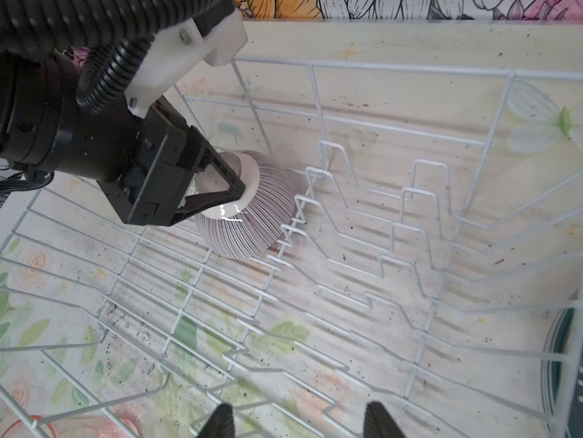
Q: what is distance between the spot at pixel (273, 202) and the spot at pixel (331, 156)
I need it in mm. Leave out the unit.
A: 112
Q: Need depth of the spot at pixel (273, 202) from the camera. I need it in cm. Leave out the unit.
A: 28.1
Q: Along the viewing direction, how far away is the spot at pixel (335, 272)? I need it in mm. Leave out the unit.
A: 295
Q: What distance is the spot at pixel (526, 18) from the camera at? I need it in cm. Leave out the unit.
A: 36.3
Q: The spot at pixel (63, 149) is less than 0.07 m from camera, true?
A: no
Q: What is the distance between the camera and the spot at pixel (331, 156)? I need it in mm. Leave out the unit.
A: 356
